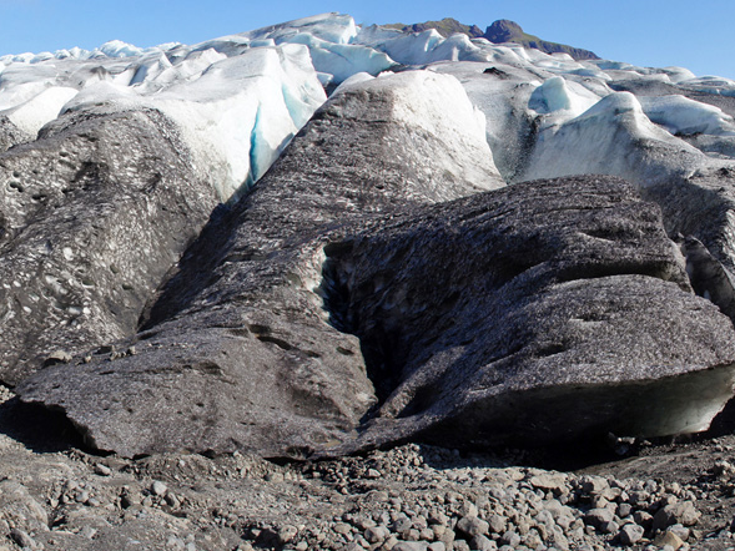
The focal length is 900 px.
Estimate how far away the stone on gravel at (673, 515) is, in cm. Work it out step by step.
Edge pixels: (652, 520), (701, 514)
Actual span ~ 22.3 cm
Span in pixels = sqrt((701 - 652)**2 + (520 - 514)**2) = 49 px
Depth = focal length * actual span / span in pixels = 900 * 22.3 / 49 = 409.6 cm
